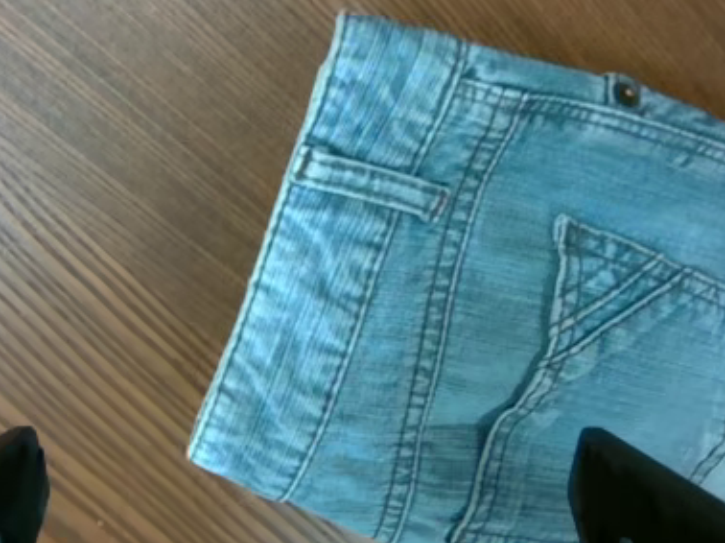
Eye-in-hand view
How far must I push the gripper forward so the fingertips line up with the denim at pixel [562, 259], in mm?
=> Depth-wise, along the approach, the denim at pixel [562, 259] lies in front of the fingers by 141 millimetres.
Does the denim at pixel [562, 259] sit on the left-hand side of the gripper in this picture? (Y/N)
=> N.
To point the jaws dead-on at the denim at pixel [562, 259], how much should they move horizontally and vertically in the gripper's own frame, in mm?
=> The sideways and vertical offset from the gripper's axis to the denim at pixel [562, 259] is 97 millimetres to the right and 40 millimetres down.
